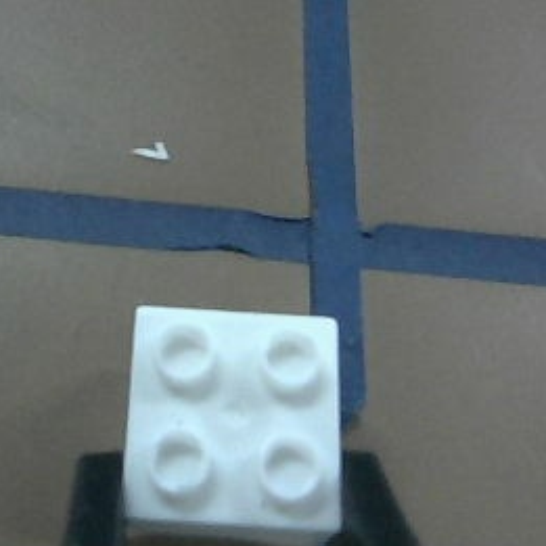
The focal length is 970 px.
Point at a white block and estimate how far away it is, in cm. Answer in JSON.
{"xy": [231, 457], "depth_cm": 14.2}
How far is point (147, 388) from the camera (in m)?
0.147
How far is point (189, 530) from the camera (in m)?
0.141
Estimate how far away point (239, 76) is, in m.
0.205
